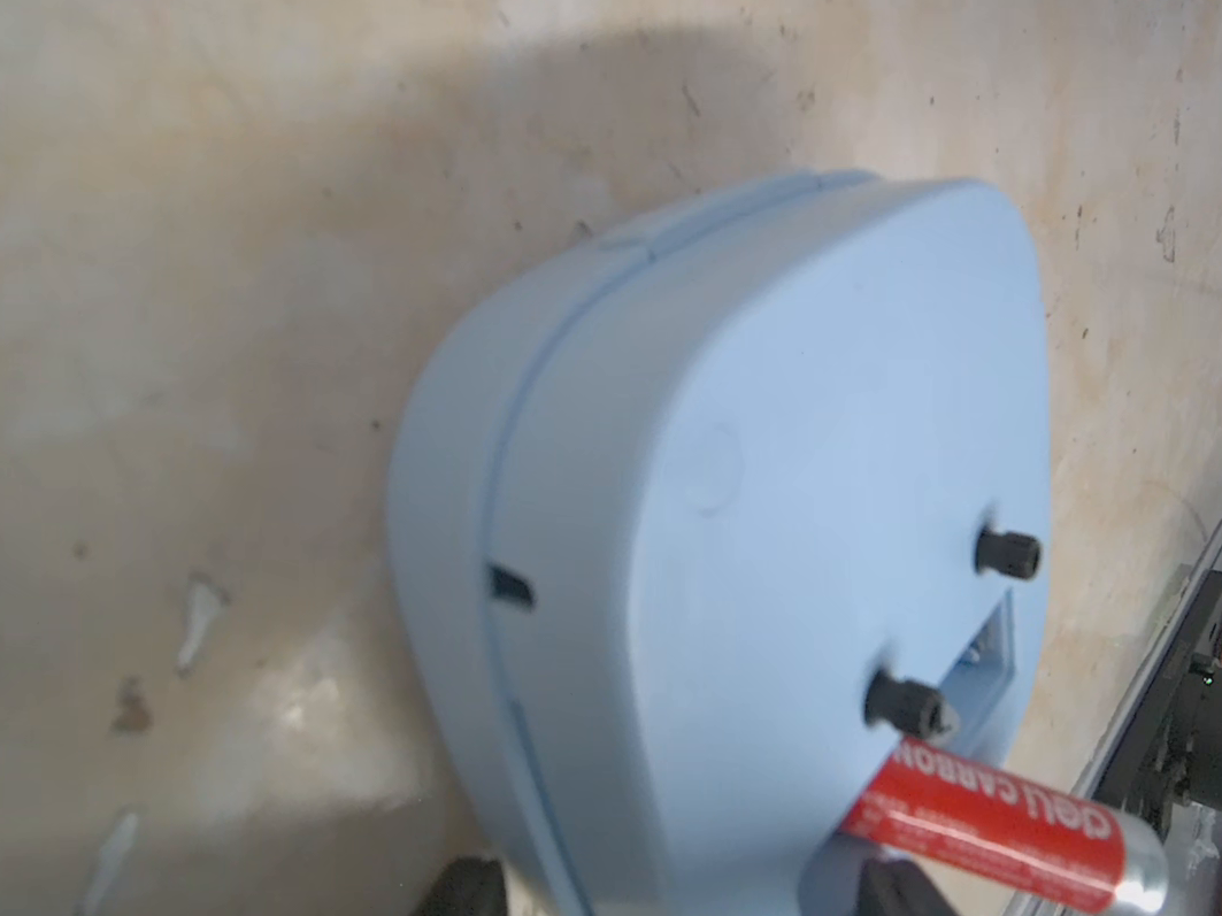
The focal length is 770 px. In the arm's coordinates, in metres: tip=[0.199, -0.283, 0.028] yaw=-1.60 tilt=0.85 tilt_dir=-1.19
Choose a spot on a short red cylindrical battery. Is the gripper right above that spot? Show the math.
Short red cylindrical battery: pixel (996, 830)
Going straight down, the gripper lands at: (652, 877)
Error right in the picture ≈ 0.023 m
Error up in the picture ≈ 0.010 m
Picture right, in the arm's axes = (cos(yaw), sin(yaw)) = (cos(-1.60), sin(-1.60)) = (-0.029, -1.000)
Picture up, in the arm's axes = (-sin(yaw), cos(yaw)) = (1.000, -0.029)
Move = error right × picture right + error up × picture up = 0.023 × (-0.029, -1.000) + 0.010 × (1.000, -0.029) = (0.009, -0.023) m
Goal = tip + move = (0.199, -0.283) + (0.009, -0.023) = (0.208, -0.306) m
Distance to move = √(0.009² + (-0.023)²) = 0.025 m
Lined up (within 0.02 m)? 0.025 ≥ 0.02, so no
